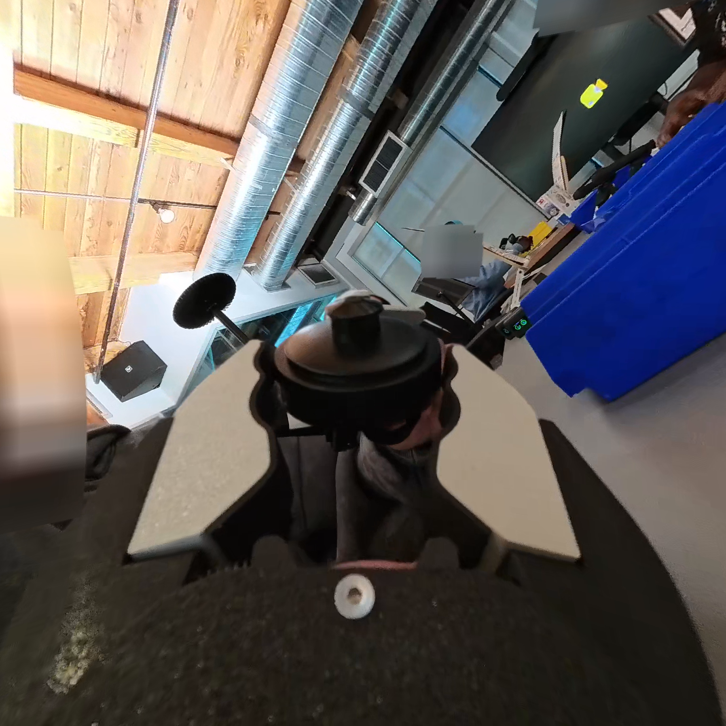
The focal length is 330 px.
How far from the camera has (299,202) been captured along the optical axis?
3503 mm

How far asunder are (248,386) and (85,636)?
0.201 feet

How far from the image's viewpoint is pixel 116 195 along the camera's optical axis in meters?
2.700

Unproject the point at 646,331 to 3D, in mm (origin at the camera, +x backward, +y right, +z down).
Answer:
(-272, 232, -25)

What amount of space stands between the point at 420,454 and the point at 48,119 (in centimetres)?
274.7

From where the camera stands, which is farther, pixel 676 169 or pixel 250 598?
pixel 676 169

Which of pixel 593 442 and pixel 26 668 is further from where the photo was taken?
pixel 593 442

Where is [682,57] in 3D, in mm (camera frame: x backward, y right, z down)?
(-2538, 2389, -2284)

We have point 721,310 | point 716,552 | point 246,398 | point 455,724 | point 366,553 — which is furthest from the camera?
point 366,553

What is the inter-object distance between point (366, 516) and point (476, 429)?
0.325 metres

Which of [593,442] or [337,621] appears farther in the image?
[593,442]

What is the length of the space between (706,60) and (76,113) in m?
2.839

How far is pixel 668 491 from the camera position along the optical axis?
19.1 centimetres

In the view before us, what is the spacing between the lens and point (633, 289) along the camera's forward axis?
264 millimetres

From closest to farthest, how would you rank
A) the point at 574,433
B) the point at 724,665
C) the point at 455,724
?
the point at 455,724 → the point at 724,665 → the point at 574,433

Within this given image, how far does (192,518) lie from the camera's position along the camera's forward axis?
62 mm

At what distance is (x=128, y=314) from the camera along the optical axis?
11.887 ft

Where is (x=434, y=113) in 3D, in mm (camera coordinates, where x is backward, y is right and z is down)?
(-4055, 857, -3025)

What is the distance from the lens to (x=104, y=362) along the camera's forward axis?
3.463 meters

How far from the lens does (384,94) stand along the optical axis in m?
3.112

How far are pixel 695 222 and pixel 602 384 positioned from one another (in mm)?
135

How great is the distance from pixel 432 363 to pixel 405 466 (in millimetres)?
265

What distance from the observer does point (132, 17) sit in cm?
201.6
